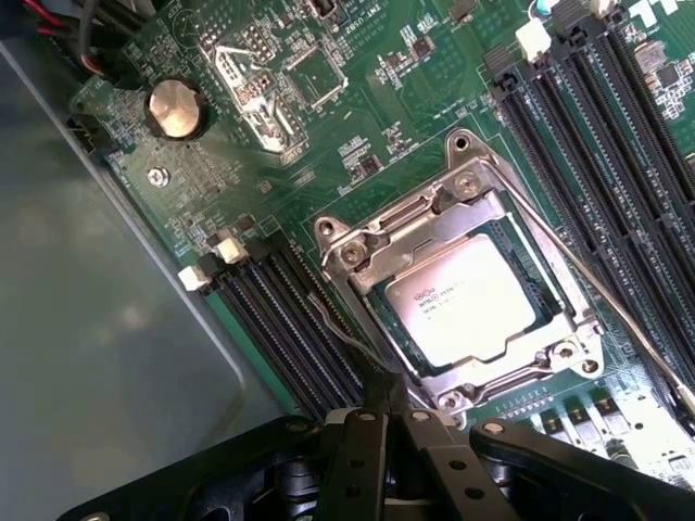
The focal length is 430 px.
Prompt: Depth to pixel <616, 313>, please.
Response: Its depth is about 13.7 centimetres.

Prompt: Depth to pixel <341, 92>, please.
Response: Its depth is about 14.5 centimetres.

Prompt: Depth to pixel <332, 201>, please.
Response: Its depth is about 15.7 centimetres.

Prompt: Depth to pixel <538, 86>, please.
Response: Its depth is about 12.9 centimetres.

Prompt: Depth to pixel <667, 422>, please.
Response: Its depth is about 15.7 centimetres.

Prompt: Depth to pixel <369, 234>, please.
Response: Its depth is about 15.4 centimetres.

